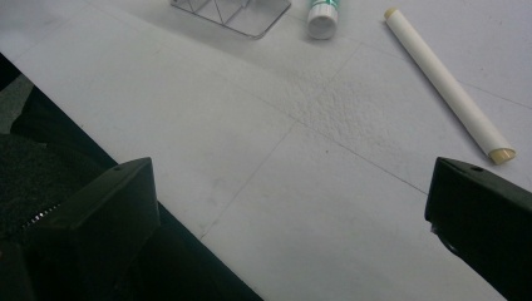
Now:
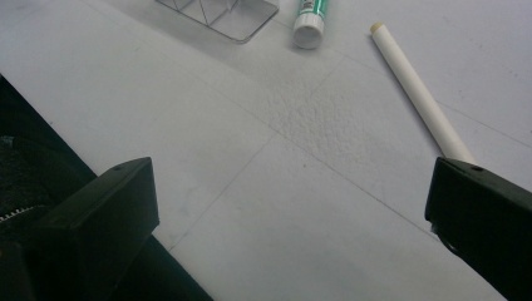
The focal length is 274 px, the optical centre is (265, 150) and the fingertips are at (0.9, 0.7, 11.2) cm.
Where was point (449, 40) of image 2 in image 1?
[467, 20]
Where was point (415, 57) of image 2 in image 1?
[432, 39]
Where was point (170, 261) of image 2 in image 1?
[200, 250]
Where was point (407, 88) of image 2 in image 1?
[426, 70]
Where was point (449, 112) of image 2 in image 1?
[472, 90]
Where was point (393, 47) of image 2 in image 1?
[409, 30]
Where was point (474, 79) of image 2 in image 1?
[496, 56]
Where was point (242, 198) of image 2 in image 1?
[268, 186]
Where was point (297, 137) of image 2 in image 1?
[318, 124]
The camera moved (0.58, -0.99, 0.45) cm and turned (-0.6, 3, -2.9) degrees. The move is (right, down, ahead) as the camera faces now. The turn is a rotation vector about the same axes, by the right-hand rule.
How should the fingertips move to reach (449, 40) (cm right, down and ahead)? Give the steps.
Match in image 1: (467, 20)
Lens distortion: small
Without the rotation = (467, 20) rotated by (0.6, -3, 2.9) degrees = (453, 31)
Parallax in y = 31 - 40 = -9 px, too small to triangulate
Estimated depth ~ 22.7 cm
Right of the camera ~ 15.5 cm
Down from the camera ~ -9.2 cm
From the fingertips = (right, down, depth) - fingertips = (15.5, -9.2, 22.7) - (0.9, 0.7, 11.2) = (14.6, -9.9, 11.5) cm
Is that point where the fingertips would close? no
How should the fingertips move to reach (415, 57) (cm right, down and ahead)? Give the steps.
Match in image 1: (432, 39)
Lens distortion: small
Without the rotation = (432, 39) rotated by (0.6, -3, 2.9) degrees = (419, 47)
Parallax in y = 47 - 57 = -10 px
Pixels from centre = 47 - 150 = -103 px
Depth = (focal length * move down - pixels from centre * move ahead) / parallax = (274 * (-0.99) - (-103) * 0.45) / (-10) = (-271.26 - (-46.35)) / (-10) = -224.91 / (-10) = 22.5 cm
Right of the camera ~ 12.5 cm
Down from the camera ~ -7.7 cm
From the fingertips = (right, down, depth) - fingertips = (12.5, -7.7, 22.5) - (0.9, 0.7, 11.2) = (11.6, -8.4, 11.3) cm
Is that point where the fingertips would close? no
